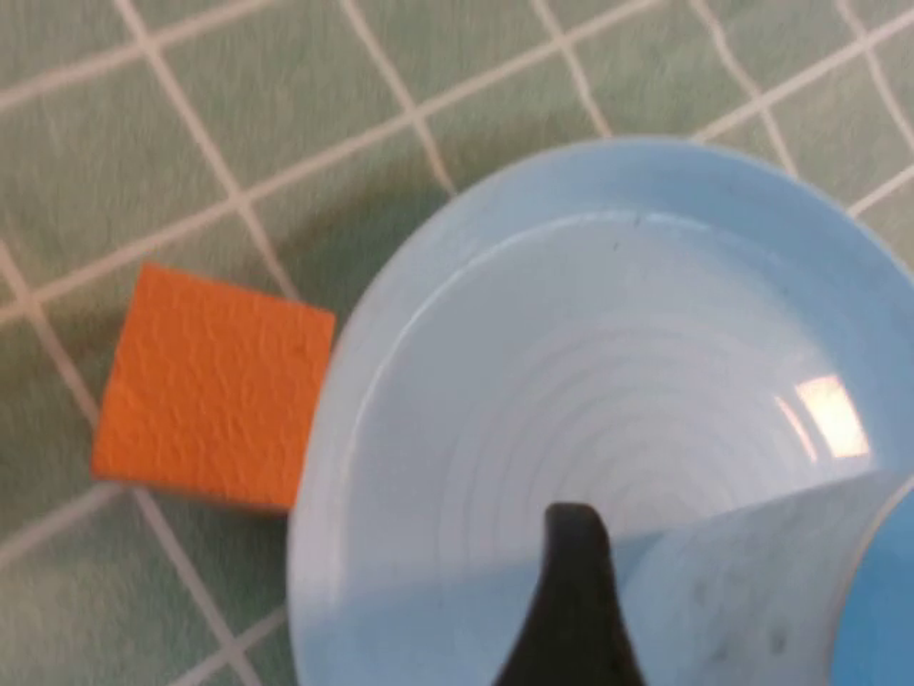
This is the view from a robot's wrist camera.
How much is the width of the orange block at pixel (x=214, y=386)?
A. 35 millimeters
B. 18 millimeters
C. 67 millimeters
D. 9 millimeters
A
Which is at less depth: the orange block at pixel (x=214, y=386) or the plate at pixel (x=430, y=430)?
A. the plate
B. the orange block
B
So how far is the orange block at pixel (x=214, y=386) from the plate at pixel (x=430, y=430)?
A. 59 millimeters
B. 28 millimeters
A
